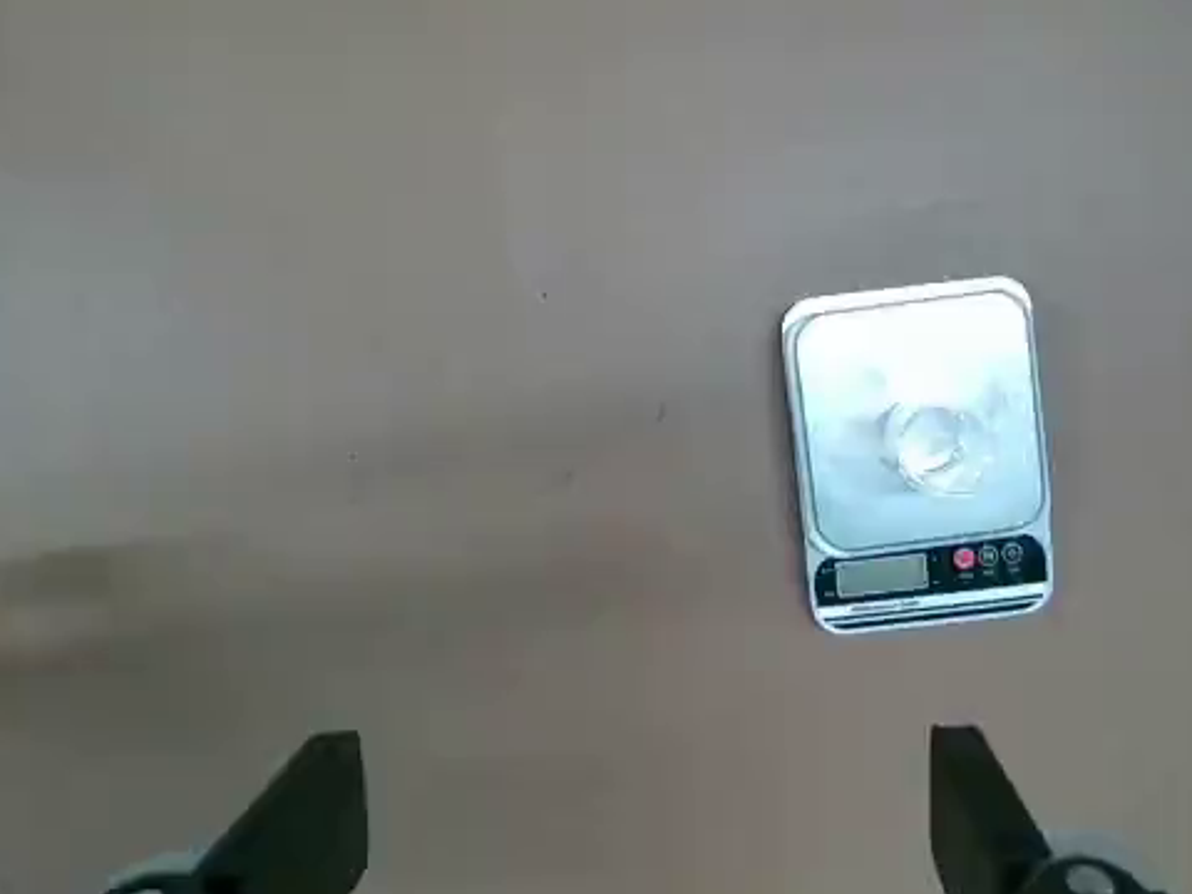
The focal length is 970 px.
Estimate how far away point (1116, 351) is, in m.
0.58
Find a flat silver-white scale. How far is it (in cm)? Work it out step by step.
Position in the image: (850, 490)
Opposite edges: (903, 288), (938, 624)
Apparent span = sqrt((938 - 903)^2 + (624 - 288)^2) = 338 px
True span ≈ 20.7 cm
Depth = focal length * true span / apparent span = 970 * 20.7 / 338 = 59.4 cm
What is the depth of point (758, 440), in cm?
58.9
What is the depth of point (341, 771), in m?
0.14
